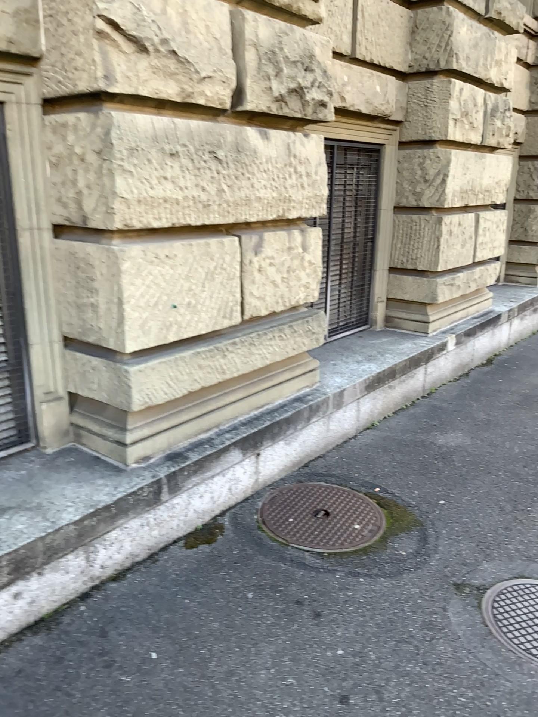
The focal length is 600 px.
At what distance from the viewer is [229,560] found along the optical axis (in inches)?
103

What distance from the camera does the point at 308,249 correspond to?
11.7 ft

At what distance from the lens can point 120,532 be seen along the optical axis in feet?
8.34

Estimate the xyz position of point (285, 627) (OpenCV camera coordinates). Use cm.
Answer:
(7, 104, 224)

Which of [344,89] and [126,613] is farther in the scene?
[344,89]

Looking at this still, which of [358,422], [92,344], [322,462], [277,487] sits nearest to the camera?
[92,344]

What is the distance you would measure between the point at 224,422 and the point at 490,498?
1496 millimetres

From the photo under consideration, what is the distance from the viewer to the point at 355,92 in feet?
14.0

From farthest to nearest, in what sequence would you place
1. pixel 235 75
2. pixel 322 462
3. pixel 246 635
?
1. pixel 322 462
2. pixel 235 75
3. pixel 246 635

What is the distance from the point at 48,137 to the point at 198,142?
0.63m

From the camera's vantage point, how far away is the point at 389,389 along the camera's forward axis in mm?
4477

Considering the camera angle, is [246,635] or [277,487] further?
[277,487]

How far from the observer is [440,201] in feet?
16.4

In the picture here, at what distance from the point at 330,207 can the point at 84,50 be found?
9.45ft

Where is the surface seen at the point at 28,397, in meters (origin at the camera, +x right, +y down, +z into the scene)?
(-1.12, 0.22, 2.79)

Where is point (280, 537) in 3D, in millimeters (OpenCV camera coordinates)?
(58, 877, 2795)

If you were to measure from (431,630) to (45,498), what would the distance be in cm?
159

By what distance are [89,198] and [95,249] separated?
0.65 ft

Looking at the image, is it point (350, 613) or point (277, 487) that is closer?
point (350, 613)

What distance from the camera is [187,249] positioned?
2.72m

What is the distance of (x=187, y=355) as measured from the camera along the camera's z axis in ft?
9.30

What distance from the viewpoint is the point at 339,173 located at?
15.8 ft

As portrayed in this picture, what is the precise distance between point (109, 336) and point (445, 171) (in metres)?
3.52
